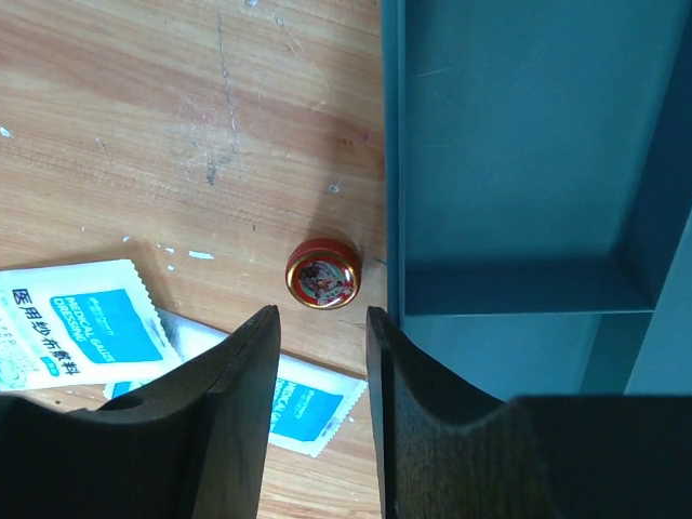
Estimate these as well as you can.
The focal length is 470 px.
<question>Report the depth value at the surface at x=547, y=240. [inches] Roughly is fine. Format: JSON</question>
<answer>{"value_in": 6}</answer>
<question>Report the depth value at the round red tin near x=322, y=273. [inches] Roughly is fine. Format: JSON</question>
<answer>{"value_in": 6}</answer>
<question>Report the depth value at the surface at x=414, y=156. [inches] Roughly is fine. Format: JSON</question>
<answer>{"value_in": 5}</answer>
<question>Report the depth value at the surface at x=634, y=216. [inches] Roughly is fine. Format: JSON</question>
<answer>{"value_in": 6}</answer>
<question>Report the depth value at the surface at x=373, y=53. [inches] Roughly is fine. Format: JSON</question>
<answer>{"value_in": 5}</answer>
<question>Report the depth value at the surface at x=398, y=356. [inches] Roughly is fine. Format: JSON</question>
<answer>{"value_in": 4}</answer>
